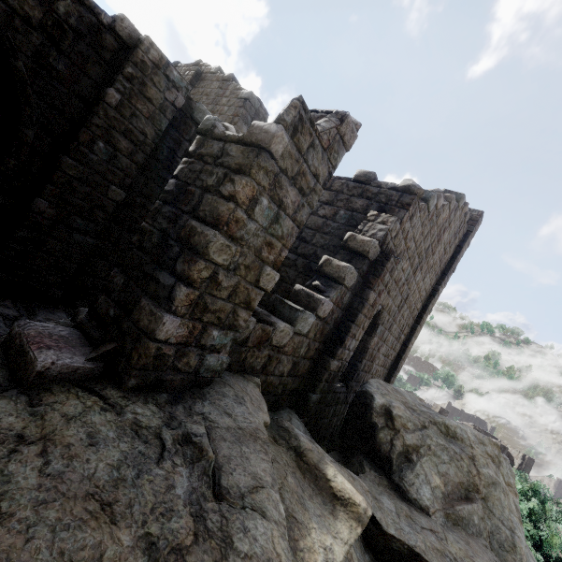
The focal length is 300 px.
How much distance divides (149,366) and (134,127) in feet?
19.1

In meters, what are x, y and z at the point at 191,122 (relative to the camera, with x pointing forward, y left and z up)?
(7.83, 2.37, 4.21)

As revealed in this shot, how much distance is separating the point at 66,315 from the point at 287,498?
19.8 feet

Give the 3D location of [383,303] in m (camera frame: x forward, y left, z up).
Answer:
(10.27, -3.53, -0.75)

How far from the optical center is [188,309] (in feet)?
10.7

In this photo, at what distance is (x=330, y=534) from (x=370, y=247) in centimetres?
554

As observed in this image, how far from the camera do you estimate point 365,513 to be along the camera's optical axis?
12.7ft

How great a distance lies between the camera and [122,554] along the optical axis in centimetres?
172

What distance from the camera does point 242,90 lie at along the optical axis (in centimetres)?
1382

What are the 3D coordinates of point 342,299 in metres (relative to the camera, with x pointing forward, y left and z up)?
(7.21, -1.49, -0.44)

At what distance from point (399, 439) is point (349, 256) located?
443 centimetres

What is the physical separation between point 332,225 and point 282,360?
4.75 meters

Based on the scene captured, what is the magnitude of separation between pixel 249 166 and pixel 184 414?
2.77 m

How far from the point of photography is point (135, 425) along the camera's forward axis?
2739 millimetres

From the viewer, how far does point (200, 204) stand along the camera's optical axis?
11.1 ft

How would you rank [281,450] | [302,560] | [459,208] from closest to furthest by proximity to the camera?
[302,560], [281,450], [459,208]

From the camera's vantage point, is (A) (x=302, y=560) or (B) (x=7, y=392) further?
(A) (x=302, y=560)

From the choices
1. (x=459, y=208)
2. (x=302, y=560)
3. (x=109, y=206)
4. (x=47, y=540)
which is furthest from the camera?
(x=459, y=208)

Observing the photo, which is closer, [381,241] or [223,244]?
[223,244]

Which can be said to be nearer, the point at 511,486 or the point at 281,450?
the point at 281,450

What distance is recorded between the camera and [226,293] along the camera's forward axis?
141 inches

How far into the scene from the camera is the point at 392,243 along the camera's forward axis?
8.28 metres

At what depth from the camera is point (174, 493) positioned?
7.44 feet
